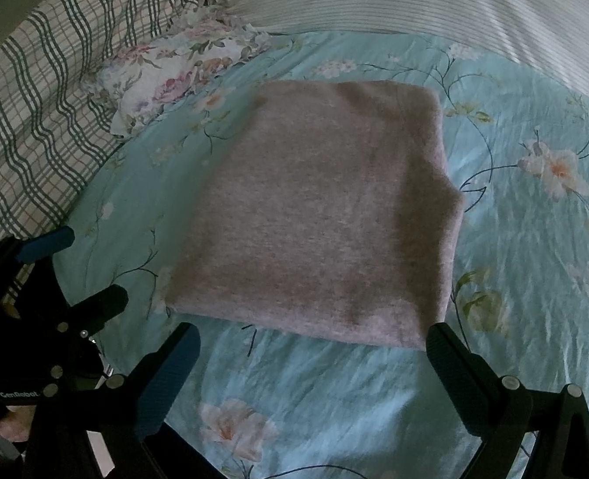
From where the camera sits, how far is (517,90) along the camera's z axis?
0.839ft

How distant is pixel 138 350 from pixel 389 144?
0.975ft

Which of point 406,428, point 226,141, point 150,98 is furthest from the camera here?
point 150,98

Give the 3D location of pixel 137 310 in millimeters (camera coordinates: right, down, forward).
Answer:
(-159, 69, 233)

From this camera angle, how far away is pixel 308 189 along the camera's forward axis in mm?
213

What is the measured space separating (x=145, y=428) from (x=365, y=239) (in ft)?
0.553

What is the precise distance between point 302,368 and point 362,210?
0.396 ft

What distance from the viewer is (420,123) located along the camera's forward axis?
0.213 m

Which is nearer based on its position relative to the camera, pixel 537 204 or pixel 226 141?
pixel 537 204

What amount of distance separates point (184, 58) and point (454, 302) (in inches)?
25.74

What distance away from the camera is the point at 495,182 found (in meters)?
0.217

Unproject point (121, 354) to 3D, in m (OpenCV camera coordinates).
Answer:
(-0.177, 0.112, 0.213)

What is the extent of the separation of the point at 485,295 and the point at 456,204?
0.074 meters

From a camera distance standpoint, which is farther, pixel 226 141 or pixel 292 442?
pixel 226 141

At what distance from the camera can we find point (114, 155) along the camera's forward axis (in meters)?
0.444

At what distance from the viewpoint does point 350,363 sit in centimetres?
16.4

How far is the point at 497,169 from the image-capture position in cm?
22.5

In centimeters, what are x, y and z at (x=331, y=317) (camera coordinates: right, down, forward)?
(2.3, 4.9, 16.2)

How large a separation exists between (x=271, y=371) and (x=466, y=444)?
14.4 cm

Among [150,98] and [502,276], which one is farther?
[150,98]

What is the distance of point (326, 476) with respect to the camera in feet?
0.413

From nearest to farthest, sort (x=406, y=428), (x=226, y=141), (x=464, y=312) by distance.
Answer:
(x=406, y=428)
(x=464, y=312)
(x=226, y=141)

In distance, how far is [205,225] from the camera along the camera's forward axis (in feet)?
0.719
